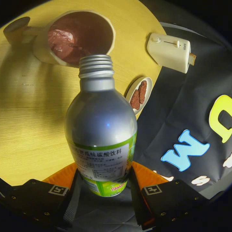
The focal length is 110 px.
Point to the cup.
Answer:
(78, 37)

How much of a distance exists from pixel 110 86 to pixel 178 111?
659 millimetres

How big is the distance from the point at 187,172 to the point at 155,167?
29.2 cm

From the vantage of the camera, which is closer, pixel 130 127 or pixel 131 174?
pixel 130 127

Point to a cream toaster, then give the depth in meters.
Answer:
(169, 51), 0.271 meters

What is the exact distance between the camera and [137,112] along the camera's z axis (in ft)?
1.790

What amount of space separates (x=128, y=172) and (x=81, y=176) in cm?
5.8

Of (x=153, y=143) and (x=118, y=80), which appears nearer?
(x=118, y=80)

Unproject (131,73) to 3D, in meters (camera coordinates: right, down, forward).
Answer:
(0.058, -0.176, 0.352)

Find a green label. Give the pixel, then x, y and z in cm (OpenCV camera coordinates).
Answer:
[107,165], at (-0.7, 4.8, 7.9)

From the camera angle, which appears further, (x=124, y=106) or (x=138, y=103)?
(x=138, y=103)

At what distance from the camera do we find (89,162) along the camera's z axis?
0.252 ft

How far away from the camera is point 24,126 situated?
172 millimetres

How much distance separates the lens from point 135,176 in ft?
0.315

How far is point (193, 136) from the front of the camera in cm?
55.3

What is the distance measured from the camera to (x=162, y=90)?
2.077 feet

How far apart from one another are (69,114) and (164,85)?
696 millimetres

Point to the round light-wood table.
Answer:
(7, 122)

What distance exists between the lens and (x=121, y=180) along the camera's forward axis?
9.9 centimetres

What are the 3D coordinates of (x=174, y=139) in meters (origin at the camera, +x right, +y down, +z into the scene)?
(0.397, 0.179, 0.620)

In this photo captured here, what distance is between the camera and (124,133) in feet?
0.245
